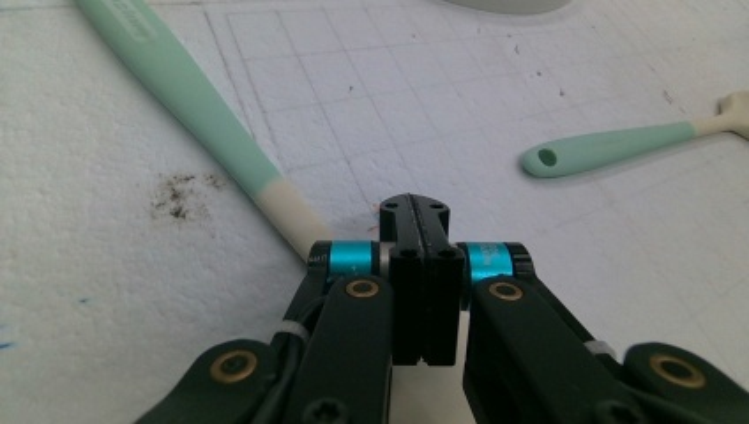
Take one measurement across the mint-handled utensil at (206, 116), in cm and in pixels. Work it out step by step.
Real size ≈ 1.4 cm
Endpoints: (190, 131), (223, 101)
Size in the image = √((223 − 190)² + (131 − 101)²) = 45 px
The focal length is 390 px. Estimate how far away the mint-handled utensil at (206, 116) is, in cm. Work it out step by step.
Depth = focal length × real size ÷ size in the image = 390 × 1.4 ÷ 45 = 12.1 cm
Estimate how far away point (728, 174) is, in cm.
18.8
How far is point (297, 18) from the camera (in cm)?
15.3
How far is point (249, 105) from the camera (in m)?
0.127
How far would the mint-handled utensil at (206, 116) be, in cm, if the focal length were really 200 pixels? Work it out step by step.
Depth = focal length × real size ÷ size in the image = 200 × 1.4 ÷ 45 = 6.2 cm
